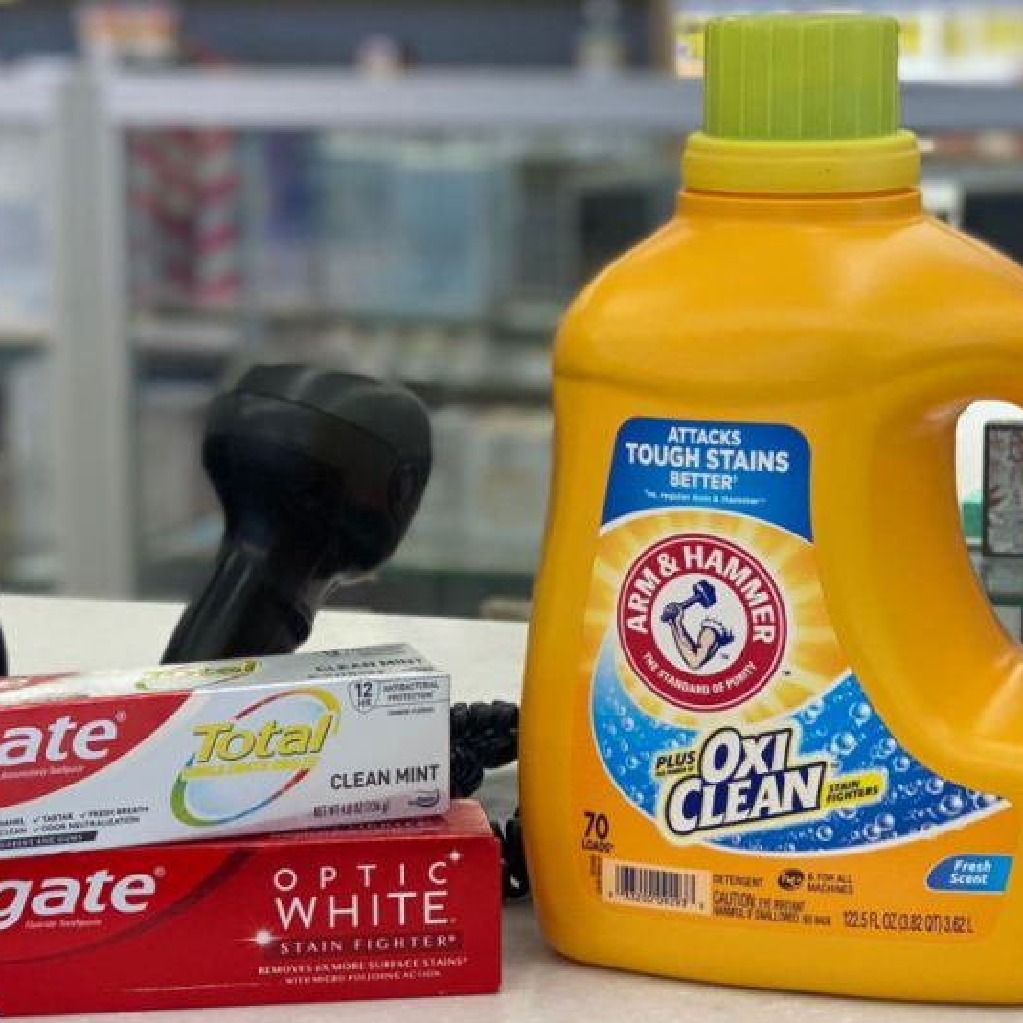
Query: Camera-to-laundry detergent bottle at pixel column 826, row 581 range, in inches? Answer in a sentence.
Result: The laundry detergent bottle at pixel column 826, row 581 is at a depth of 42.6 inches.
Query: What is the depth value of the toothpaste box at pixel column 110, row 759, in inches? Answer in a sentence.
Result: The toothpaste box at pixel column 110, row 759 sits 42.8 inches from the camera.
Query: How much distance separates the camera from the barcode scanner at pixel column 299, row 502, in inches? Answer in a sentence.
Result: The photo places the barcode scanner at pixel column 299, row 502 at a depth of 50.2 inches.
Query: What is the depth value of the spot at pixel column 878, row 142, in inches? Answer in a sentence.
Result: The depth at the spot at pixel column 878, row 142 is 43.1 inches.
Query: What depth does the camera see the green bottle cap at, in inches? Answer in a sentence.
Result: The estimated depth of the green bottle cap from the camera is 43.0 inches.
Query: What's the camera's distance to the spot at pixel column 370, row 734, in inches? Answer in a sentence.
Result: Measured from the camera, the spot at pixel column 370, row 734 is 43.4 inches away.
